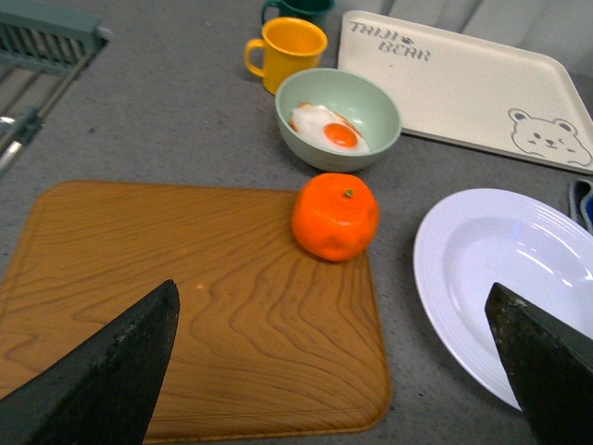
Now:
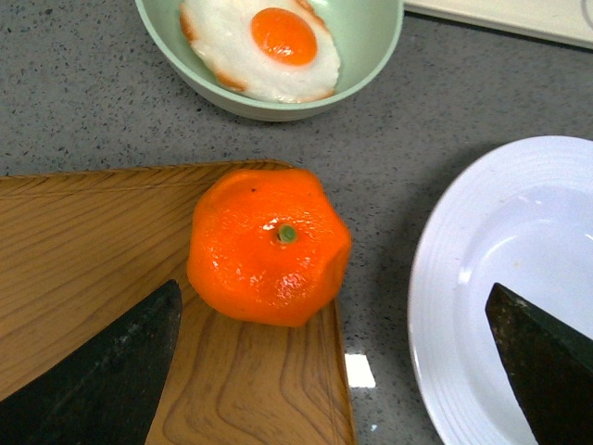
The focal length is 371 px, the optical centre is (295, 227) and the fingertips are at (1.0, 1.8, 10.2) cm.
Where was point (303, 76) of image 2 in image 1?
[351, 150]
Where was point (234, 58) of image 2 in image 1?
[315, 140]
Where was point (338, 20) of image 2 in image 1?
[368, 132]
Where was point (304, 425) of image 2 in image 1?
[351, 331]
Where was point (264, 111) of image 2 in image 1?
[332, 157]
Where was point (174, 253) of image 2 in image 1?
[278, 228]
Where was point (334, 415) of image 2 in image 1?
[370, 328]
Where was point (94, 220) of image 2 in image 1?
[236, 207]
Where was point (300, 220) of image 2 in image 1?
[355, 190]
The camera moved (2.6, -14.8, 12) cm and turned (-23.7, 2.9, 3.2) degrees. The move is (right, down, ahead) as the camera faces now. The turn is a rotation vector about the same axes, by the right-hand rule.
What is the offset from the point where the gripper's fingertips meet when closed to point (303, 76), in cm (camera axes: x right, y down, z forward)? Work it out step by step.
In image 1: (351, 150)
Lens distortion: small
Corrected for the turn = (351, 150) rotated by (23.7, -2.9, -3.2) degrees = (331, -39)
Disparity in y = -39 − 76 = -115 px
Pixels from centre = -39 − 227 = -266 px
Depth = (focal length × move down − pixels from centre × move ahead) ÷ disparity = (371 × (-14.8) − (-266) × 12) ÷ (-115) = (-5490.8 − (-3192)) ÷ (-115) = -2298.8 ÷ (-115) = 20.0 cm
Right of the camera = (x − centre x) × depth ÷ focal length = (303 − 295) × 20.0 ÷ 371 = 0.4 cm
Down from the camera = (y − centre y) × depth ÷ focal length = (76 − 227) × 20.0 ÷ 371 = -8.1 cm
Offset = (right, down, depth) − fingertips = (0.4, -8.1, 20.0) − (1.0, 1.8, 10.2) = (-0.6, -9.9, 9.8) cm
Between the fingers? no
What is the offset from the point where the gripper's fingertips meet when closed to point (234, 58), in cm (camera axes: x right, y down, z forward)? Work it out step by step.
In image 1: (315, 140)
Lens distortion: small
Corrected for the turn = (315, 140) rotated by (23.7, -2.9, -3.2) degrees = (287, -52)
Disparity in y = -52 − 58 = -110 px
Pixels from centre = -52 − 227 = -279 px
Depth = (focal length × move down − pixels from centre × move ahead) ÷ disparity = (371 × (-14.8) − (-279) × 12) ÷ (-110) = (-5490.8 − (-3348)) ÷ (-110) = -2142.8 ÷ (-110) = 19.5 cm
Right of the camera = (x − centre x) × depth ÷ focal length = (234 − 295) × 19.5 ÷ 371 = -3.2 cm
Down from the camera = (y − centre y) × depth ÷ focal length = (58 − 227) × 19.5 ÷ 371 = -8.9 cm
Offset = (right, down, depth) − fingertips = (-3.2, -8.9, 19.5) − (1.0, 1.8, 10.2) = (-4.2, -10.7, 9.3) cm
Between the fingers? no
